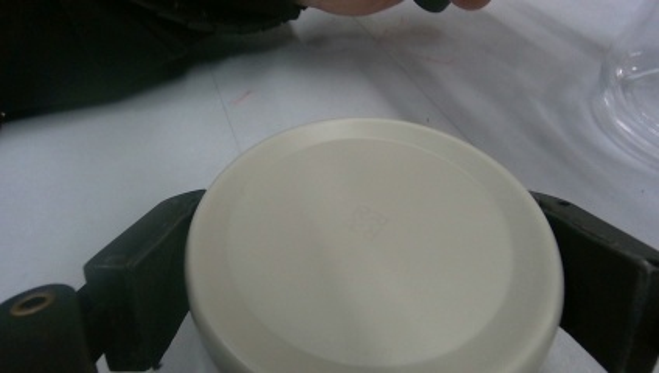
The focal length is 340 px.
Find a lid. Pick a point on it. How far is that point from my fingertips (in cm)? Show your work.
Where the fingertips would meet: pixel (355, 205), depth ≈ 11.2 cm
Lid: pixel (373, 240), depth ≈ 7.0 cm
Ahead = object depth − fingertip depth = 7.0 − 11.2 = -4.2 cm
Right of the fingertips ≈ 0.0 cm
Down from the fingertips ≈ 0.5 cm
Total distance = √(ahead² + right² + down²) = √((-4.2)² + 0.0² + 0.5²) = 4.2 cm
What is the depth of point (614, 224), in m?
0.119
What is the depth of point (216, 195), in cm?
7.6
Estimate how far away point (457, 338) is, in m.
0.057
